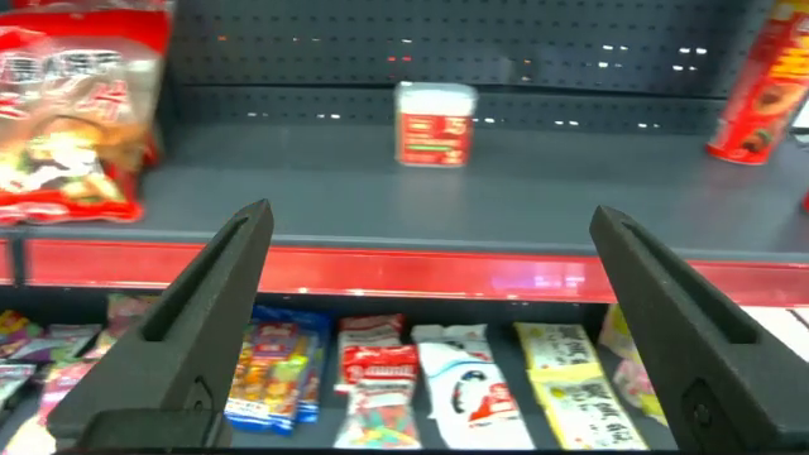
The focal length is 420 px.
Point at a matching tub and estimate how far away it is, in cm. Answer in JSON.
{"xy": [434, 123], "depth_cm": 46.5}
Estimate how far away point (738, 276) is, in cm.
36.0
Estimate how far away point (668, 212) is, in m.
0.426
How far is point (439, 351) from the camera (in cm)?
68.1
